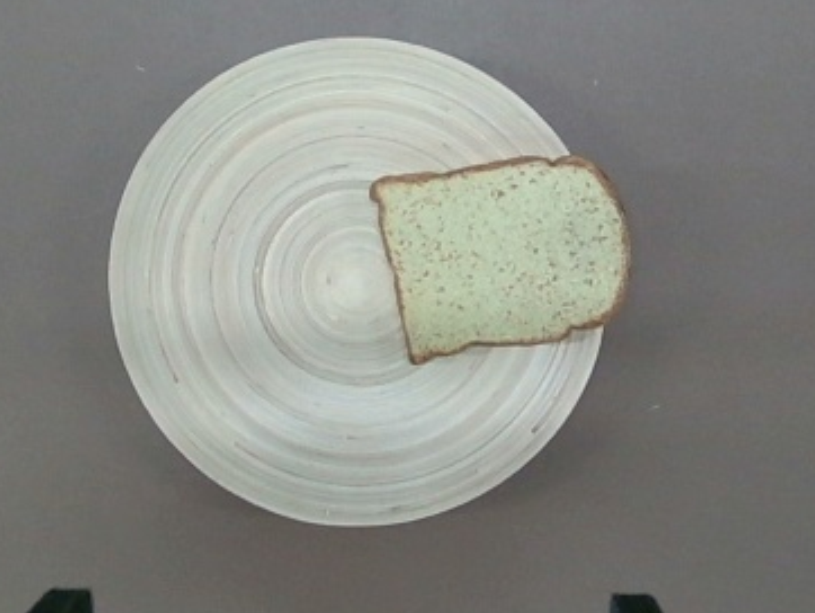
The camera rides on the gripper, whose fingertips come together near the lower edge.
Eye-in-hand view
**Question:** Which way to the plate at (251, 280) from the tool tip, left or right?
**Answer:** Left

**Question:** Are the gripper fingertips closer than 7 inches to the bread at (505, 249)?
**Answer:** No

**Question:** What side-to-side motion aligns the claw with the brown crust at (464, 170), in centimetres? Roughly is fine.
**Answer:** 4 centimetres right

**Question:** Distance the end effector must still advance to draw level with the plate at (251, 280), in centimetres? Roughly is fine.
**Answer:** Approximately 39 centimetres

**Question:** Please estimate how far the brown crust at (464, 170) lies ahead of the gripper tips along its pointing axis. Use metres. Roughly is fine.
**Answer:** Approximately 0.36 metres

